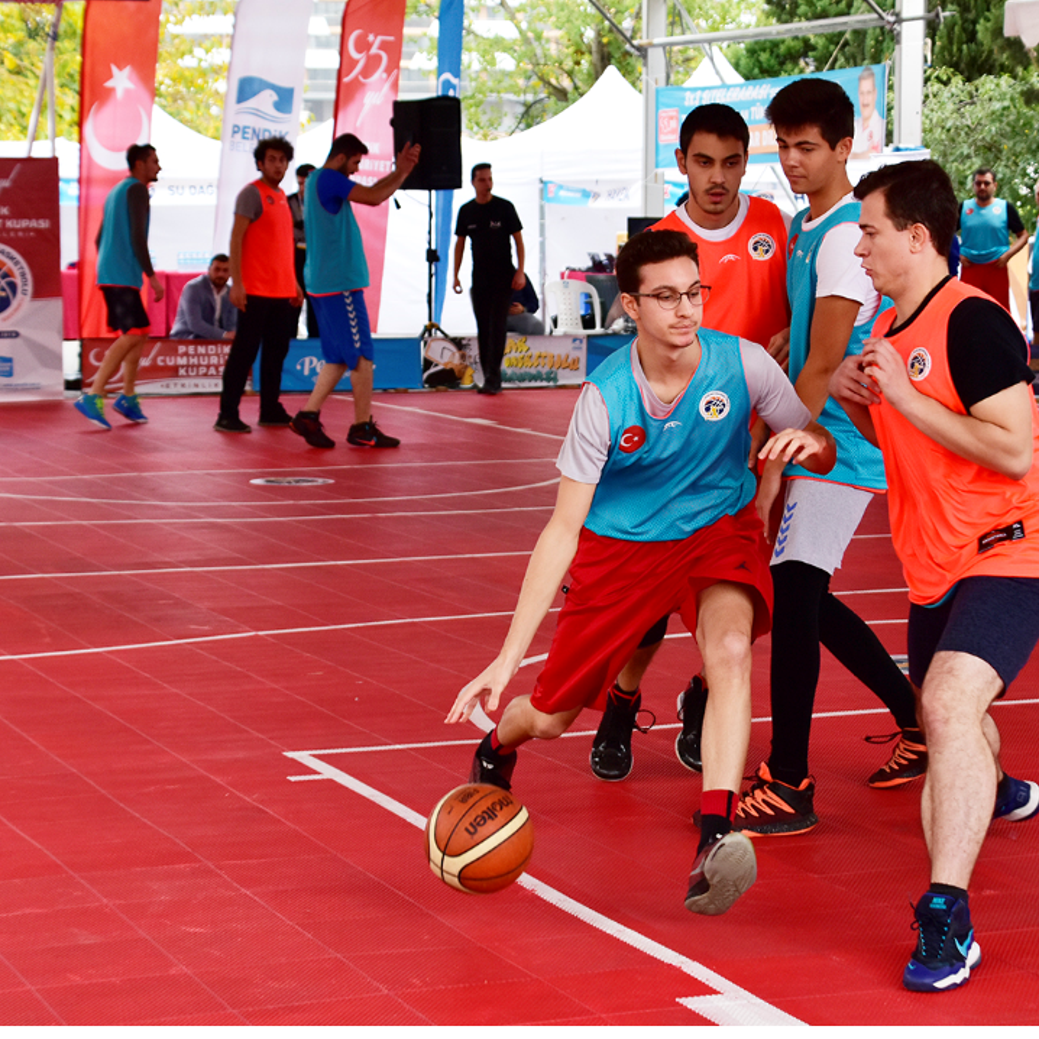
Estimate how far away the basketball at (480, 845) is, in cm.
416.8
